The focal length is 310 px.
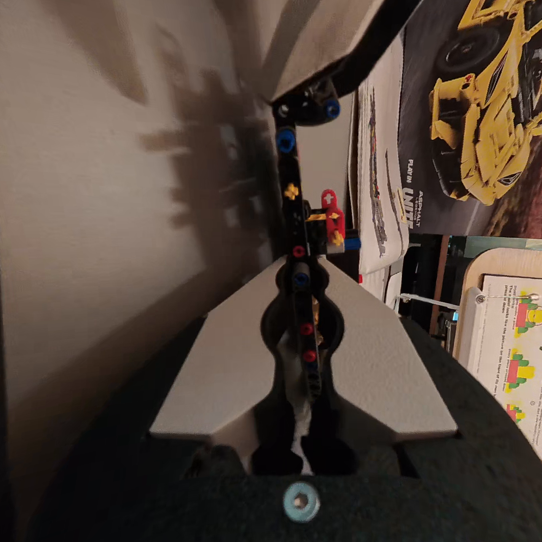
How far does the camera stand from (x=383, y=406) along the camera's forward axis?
0.210 ft

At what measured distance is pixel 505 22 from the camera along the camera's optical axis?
0.331 metres

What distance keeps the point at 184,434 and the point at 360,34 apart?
0.345 ft

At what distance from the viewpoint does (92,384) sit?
0.090 metres

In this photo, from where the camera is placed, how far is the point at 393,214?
36.8cm

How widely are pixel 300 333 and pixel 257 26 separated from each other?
0.434 ft

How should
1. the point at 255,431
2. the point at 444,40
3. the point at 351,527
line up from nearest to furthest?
the point at 351,527 < the point at 255,431 < the point at 444,40

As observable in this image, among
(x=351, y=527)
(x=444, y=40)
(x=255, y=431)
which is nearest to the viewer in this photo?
(x=351, y=527)

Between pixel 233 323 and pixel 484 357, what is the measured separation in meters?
0.477

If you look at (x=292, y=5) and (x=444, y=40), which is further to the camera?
(x=444, y=40)

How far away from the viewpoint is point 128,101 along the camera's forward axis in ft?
0.307

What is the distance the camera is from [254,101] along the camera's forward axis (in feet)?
0.463

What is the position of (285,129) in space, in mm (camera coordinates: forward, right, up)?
(109, 6, 48)

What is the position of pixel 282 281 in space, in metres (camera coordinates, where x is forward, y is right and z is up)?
(0.120, 0.006, -0.005)

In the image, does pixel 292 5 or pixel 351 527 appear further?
pixel 292 5

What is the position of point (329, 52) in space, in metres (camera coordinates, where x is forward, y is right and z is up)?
(0.085, 0.017, 0.058)

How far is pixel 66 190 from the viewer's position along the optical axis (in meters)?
0.082

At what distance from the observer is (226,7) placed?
12.2cm

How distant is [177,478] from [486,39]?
49.5cm

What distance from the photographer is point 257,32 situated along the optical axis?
13.9 cm

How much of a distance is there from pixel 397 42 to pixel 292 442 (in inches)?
16.72

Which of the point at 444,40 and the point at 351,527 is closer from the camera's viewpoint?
the point at 351,527

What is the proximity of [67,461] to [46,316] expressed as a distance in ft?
0.113
